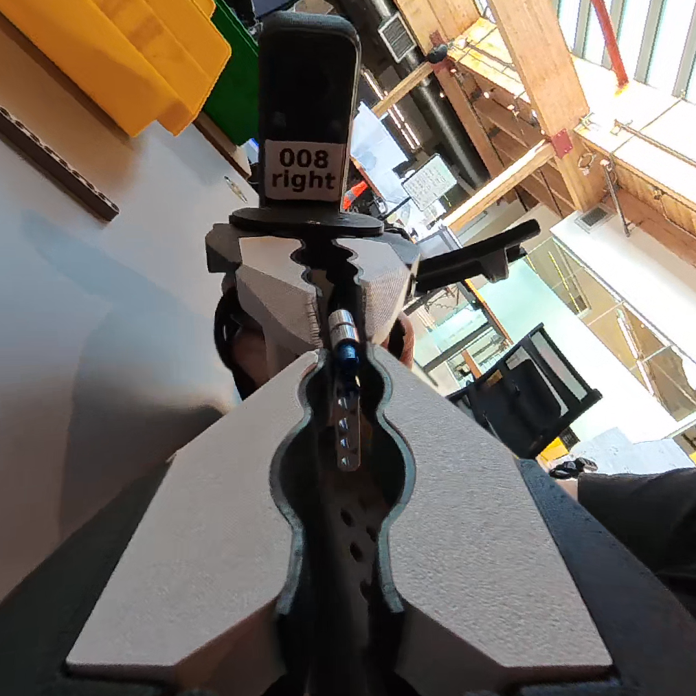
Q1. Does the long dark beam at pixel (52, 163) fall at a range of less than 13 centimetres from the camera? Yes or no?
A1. No

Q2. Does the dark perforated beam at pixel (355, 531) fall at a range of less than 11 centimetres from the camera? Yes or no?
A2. No

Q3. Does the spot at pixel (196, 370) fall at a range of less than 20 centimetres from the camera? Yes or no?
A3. No

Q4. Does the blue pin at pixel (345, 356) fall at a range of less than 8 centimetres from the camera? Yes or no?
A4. No

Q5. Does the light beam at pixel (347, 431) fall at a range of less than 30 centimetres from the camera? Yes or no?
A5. Yes

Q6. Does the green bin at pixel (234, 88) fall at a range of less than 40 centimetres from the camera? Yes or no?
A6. No

